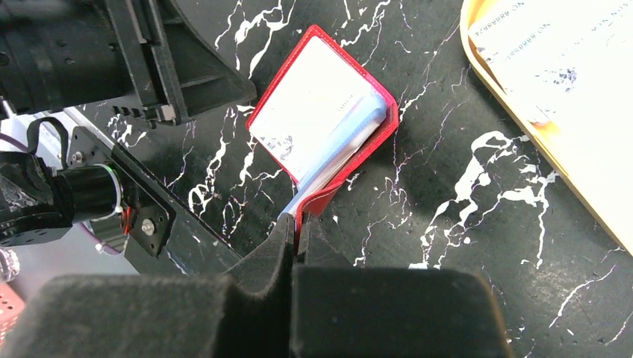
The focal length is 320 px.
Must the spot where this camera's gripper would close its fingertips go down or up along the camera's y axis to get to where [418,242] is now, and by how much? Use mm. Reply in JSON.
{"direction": "down", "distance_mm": 26}

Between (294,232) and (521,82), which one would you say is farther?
(521,82)

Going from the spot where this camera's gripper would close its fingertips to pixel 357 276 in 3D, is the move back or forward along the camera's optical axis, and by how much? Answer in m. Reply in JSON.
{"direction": "back", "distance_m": 0.116}

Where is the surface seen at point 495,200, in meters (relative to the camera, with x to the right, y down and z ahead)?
(0.115, 0.012, 0.208)

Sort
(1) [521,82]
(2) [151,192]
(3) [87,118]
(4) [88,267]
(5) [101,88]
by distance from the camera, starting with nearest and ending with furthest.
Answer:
(1) [521,82] < (5) [101,88] < (2) [151,192] < (3) [87,118] < (4) [88,267]

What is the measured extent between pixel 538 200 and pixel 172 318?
0.224 meters

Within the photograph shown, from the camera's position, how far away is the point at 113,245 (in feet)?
1.385

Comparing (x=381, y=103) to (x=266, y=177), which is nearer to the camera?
(x=381, y=103)

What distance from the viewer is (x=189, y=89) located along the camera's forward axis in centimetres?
22.4

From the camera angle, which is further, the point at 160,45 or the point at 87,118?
the point at 87,118

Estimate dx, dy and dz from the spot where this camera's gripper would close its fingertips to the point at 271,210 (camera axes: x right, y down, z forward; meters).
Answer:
(-0.033, 0.008, 0.143)

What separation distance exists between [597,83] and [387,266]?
16.8cm

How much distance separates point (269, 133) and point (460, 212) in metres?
0.158

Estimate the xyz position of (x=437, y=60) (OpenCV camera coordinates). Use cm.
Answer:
(7.9, -8.0, 21.2)

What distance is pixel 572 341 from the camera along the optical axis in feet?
0.656

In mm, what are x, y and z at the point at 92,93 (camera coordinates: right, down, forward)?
(-131, -52, 186)

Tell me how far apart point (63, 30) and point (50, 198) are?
0.655ft

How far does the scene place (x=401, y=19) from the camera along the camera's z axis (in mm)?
218

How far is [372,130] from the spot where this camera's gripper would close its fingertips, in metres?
0.065

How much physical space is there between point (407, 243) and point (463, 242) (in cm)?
3.9

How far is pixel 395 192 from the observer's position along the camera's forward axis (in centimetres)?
23.8

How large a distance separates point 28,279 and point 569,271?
2.516ft

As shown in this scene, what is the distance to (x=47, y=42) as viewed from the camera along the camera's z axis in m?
0.162

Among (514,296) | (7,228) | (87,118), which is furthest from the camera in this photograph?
(87,118)

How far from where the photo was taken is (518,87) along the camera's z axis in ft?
0.548

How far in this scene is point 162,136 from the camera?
0.346m

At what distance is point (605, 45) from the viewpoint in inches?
5.86
